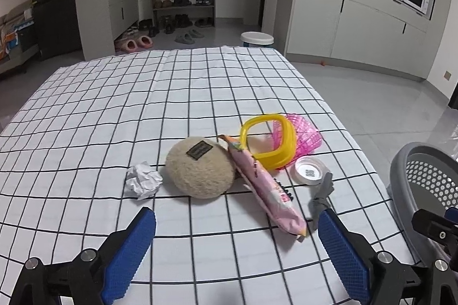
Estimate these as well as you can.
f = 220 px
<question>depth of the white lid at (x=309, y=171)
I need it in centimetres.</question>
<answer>26.9 centimetres</answer>
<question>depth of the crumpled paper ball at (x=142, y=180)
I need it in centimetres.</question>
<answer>21.5 centimetres</answer>
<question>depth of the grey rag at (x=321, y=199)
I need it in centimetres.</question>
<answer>22.1 centimetres</answer>
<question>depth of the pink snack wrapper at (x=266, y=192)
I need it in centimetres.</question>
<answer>20.4 centimetres</answer>
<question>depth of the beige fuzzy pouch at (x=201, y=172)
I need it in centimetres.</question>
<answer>21.3 centimetres</answer>
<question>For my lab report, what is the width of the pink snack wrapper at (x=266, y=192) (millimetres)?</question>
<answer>25 millimetres</answer>
